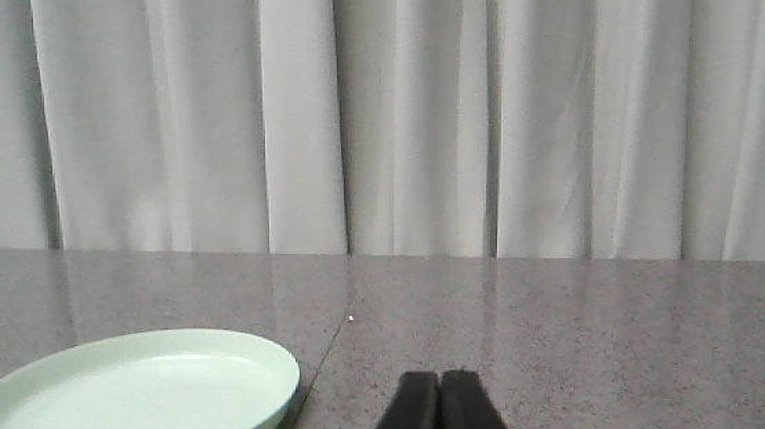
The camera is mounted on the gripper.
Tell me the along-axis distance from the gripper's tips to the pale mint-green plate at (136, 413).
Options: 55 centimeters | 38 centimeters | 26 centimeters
26 centimeters
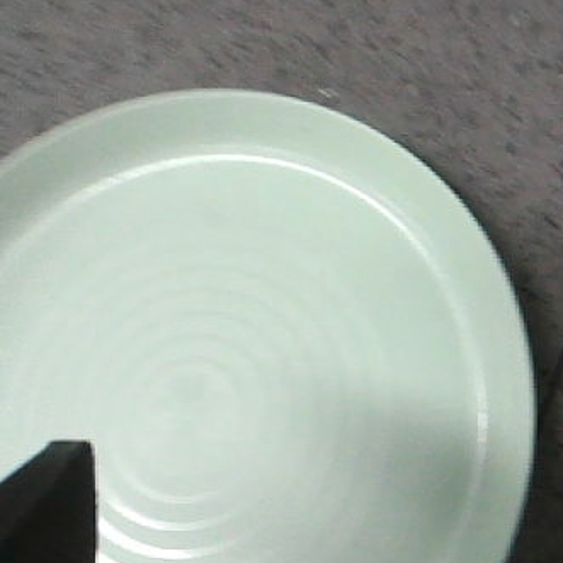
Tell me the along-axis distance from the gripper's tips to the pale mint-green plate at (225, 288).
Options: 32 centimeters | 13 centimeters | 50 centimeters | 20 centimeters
13 centimeters
